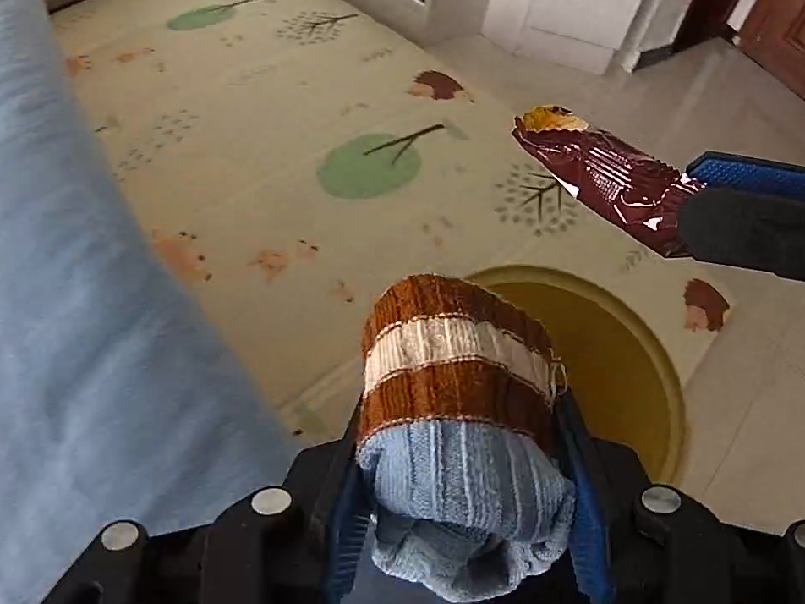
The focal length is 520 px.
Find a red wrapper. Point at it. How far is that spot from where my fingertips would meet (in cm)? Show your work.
Where the fingertips would meet: at (464, 411), depth ≈ 13.1 cm
Red wrapper: at (625, 184), depth ≈ 13.5 cm
Ahead = object depth − fingertip depth = 13.5 − 13.1 = 0.4 cm
Right of the fingertips ≈ 4.3 cm
Down from the fingertips ≈ -5.9 cm
Straight-line distance = √(ahead² + right² + down²) = √(0.4² + 4.3² + (-5.9)²) = 7.3 cm
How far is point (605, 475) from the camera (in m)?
0.084
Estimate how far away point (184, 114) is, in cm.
92.1
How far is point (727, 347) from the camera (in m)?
0.913
